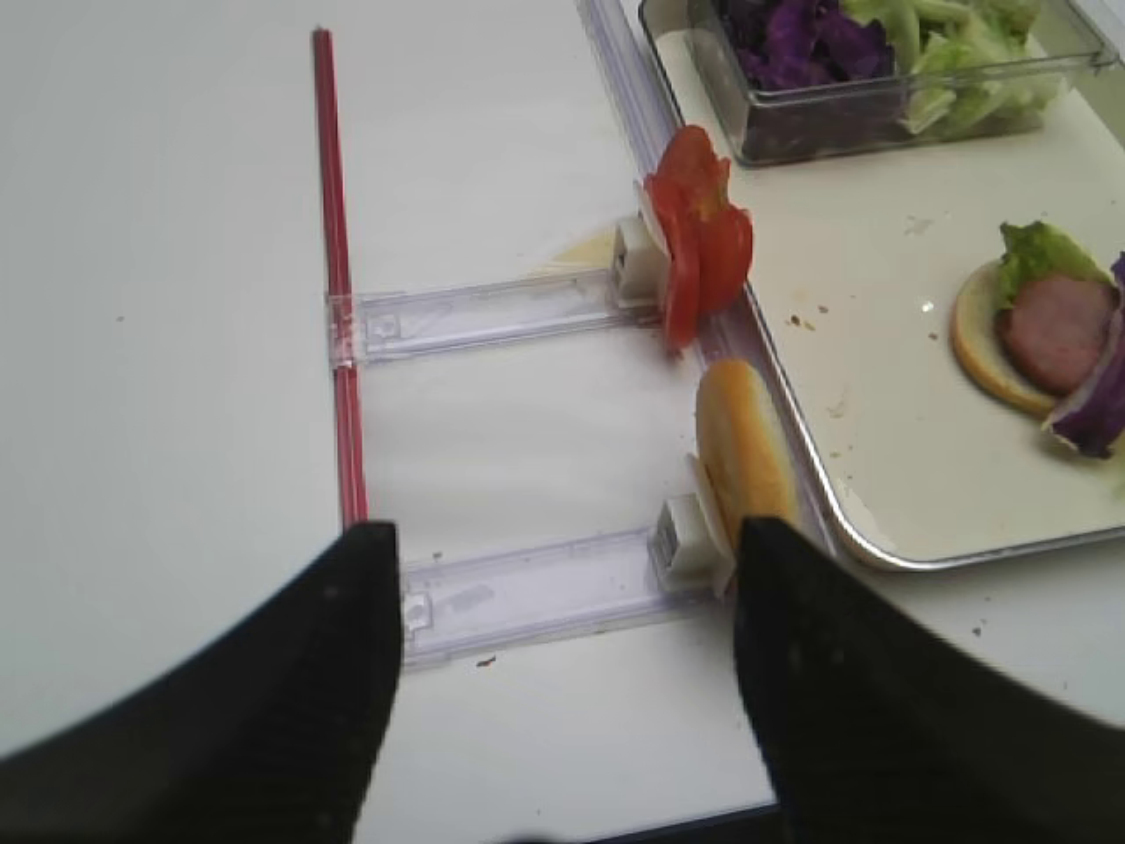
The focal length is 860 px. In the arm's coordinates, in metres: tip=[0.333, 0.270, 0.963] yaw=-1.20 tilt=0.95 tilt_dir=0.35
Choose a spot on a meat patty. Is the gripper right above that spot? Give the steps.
Meat patty: at (1052, 333)
Spot straight below the gripper: (542, 796)
Error right in the picture ≈ 0.212 m
Error up in the picture ≈ 0.173 m
Picture right, in the arm's axes = (cos(yaw), sin(yaw)) = (cos(-1.20), sin(-1.20)) = (0.362, -0.932)
Picture up, in the arm's axes = (-sin(yaw), cos(yaw)) = (0.932, 0.362)
Move = error right × picture right + error up × picture up = 0.212 × (0.362, -0.932) + 0.173 × (0.932, 0.362) = (0.238, -0.135) m
Goal = tip + move = (0.333, 0.270) + (0.238, -0.135) = (0.571, 0.135) m
Distance to move = √(0.238² + (-0.135)²) = 0.274 m
Lined up (within 0.02 m)? 0.274 ≥ 0.02, so no
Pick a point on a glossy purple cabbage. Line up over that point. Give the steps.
Glossy purple cabbage: at (1087, 421)
Spot straight below the gripper: (542, 796)
Error right in the picture ≈ 0.223 m
Error up in the picture ≈ 0.138 m
Picture right, in the arm's axes = (cos(yaw), sin(yaw)) = (cos(-1.20), sin(-1.20)) = (0.362, -0.932)
Picture up, in the arm's axes = (-sin(yaw), cos(yaw)) = (0.932, 0.362)
Move = error right × picture right + error up × picture up = 0.223 × (0.362, -0.932) + 0.138 × (0.932, 0.362) = (0.209, -0.158) m
Goal = tip + move = (0.333, 0.270) + (0.209, -0.158) = (0.542, 0.112) m
Distance to move = √(0.209² + (-0.158)²) = 0.262 m
Lined up before the move (within 0.02 m)? 0.262 ≥ 0.02, so no
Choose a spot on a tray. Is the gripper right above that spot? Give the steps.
Tray: at (936, 475)
Spot straight below the gripper: (542, 796)
Error right in the picture ≈ 0.163 m
Error up in the picture ≈ 0.120 m
Picture right, in the arm's axes = (cos(yaw), sin(yaw)) = (cos(-1.20), sin(-1.20)) = (0.362, -0.932)
Picture up, in the arm's axes = (-sin(yaw), cos(yaw)) = (0.932, 0.362)
Move = error right × picture right + error up × picture up = 0.163 × (0.362, -0.932) + 0.120 × (0.932, 0.362) = (0.171, -0.108) m
Goal = tip + move = (0.333, 0.270) + (0.171, -0.108) = (0.504, 0.162) m
Distance to move = √(0.171² + (-0.108)²) = 0.202 m
Lined up (within 0.02 m)? 0.202 ≥ 0.02, so no
